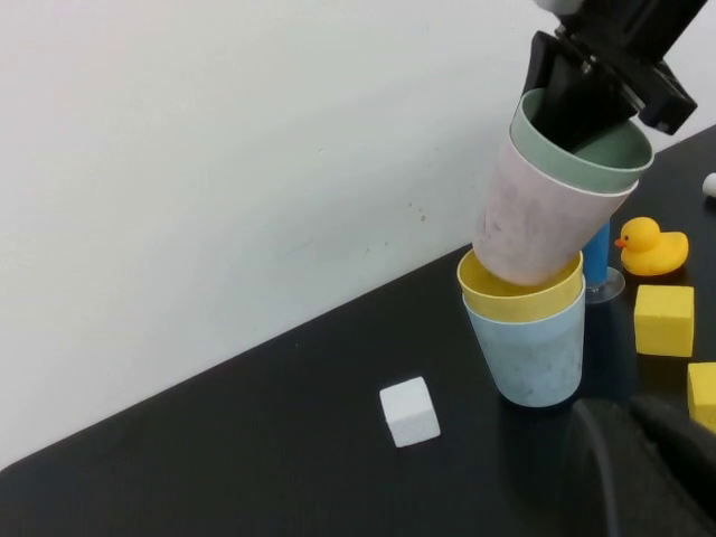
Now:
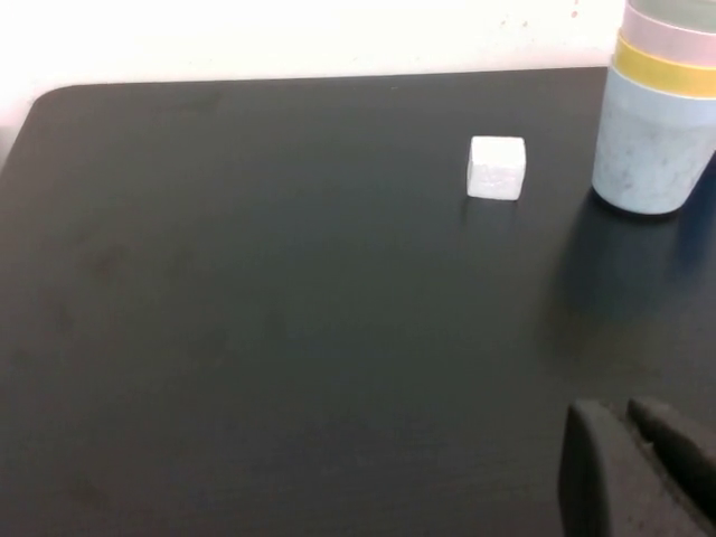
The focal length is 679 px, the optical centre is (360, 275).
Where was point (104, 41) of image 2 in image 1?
[17, 418]
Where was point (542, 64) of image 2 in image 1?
[414, 265]
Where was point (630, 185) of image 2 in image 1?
[531, 391]
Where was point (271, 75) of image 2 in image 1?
[182, 376]
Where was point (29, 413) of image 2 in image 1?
out of view
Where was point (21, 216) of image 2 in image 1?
out of view
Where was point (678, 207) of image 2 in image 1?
[576, 388]
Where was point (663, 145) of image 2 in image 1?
[541, 357]
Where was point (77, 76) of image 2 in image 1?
[2, 456]
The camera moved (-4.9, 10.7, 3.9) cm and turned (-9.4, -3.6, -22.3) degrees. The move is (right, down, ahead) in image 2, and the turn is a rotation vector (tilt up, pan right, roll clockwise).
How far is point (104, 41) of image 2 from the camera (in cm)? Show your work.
In image 1: (17, 418)
Lens distortion: small
Corrected for the turn = (17, 418) rotated by (9.4, 3.6, 22.3) degrees = (63, 178)
Parallax in y = 178 - 41 = 137 px
Pixels from centre = 178 - 275 = -97 px
Depth = (focal length · move down - pixels from centre · move ahead) / parallax = (679 · 10.7 - (-97) · 3.9) / 137 = (7265.3 - (-378.3)) / 137 = 7643.6 / 137 = 55.8 cm
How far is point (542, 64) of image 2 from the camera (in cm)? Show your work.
In image 1: (414, 265)
Lens distortion: small
Corrected for the turn = (414, 265) rotated by (9.4, 3.6, 22.3) degrees = (479, 185)
Parallax in y = 185 - 64 = 121 px
Pixels from centre = 185 - 275 = -90 px
Depth = (focal length · move down - pixels from centre · move ahead) / parallax = (679 · 10.7 - (-90) · 3.9) / 121 = (7265.3 - (-351)) / 121 = 7616.3 / 121 = 62.9 cm
